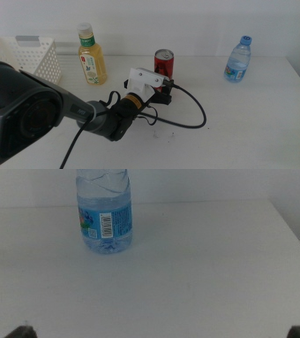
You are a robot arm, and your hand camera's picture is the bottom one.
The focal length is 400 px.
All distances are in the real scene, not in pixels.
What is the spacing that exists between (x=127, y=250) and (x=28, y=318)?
16.3 centimetres

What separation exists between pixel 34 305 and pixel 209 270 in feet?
0.660

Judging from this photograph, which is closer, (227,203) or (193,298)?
(193,298)

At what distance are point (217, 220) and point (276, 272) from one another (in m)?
0.150

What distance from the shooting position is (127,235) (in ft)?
1.658

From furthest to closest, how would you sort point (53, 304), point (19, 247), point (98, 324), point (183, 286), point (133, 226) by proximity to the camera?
point (133, 226), point (19, 247), point (183, 286), point (53, 304), point (98, 324)

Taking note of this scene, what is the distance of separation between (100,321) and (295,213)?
418 mm

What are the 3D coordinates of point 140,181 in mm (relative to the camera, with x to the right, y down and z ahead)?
(-15, -112, 622)

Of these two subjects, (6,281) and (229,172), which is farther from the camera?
(229,172)

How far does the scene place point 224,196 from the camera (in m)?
0.643

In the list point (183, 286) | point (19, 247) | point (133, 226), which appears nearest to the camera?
point (183, 286)

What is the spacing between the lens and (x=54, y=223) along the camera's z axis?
0.585 meters

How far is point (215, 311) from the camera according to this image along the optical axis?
1.314 ft

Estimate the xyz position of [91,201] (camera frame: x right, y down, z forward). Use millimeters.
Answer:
(-69, -62, 468)

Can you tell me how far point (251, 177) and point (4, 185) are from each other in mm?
385

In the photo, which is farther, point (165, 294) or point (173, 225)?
point (173, 225)

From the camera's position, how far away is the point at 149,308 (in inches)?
15.97

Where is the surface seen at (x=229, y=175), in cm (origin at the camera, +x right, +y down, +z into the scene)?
(12.3, -12.1, 62.5)

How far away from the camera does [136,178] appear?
24.38 inches

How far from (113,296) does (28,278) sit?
0.108 m

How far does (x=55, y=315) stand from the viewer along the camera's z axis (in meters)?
0.398

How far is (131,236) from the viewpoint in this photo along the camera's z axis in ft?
1.787

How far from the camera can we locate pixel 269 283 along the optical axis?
1.456ft
